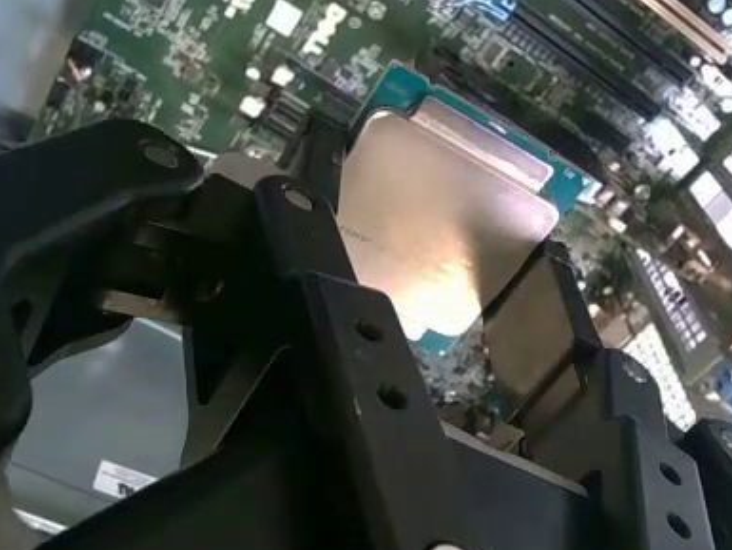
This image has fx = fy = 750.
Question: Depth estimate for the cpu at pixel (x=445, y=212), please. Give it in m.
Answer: 0.145

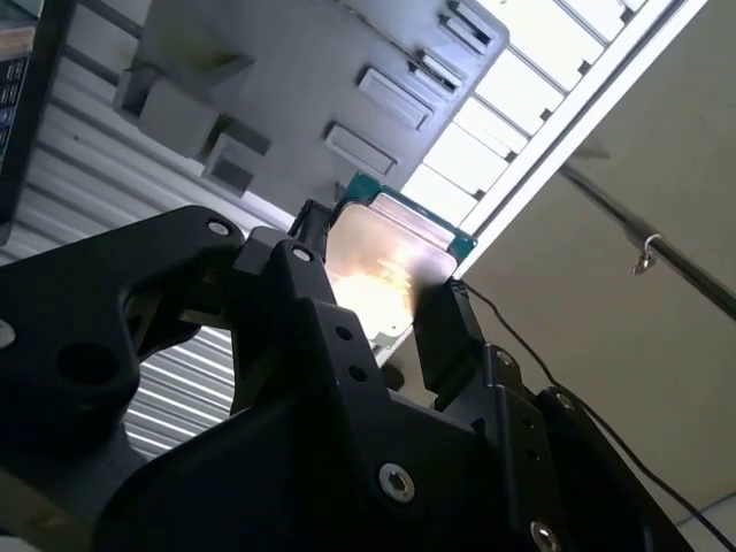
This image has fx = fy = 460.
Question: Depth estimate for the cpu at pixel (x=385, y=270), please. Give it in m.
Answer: 0.144

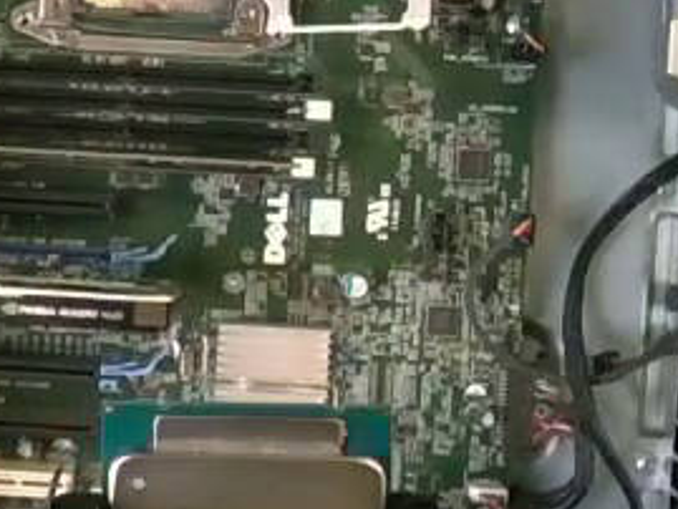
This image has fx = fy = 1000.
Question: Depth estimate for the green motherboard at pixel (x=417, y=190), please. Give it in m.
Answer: 0.380

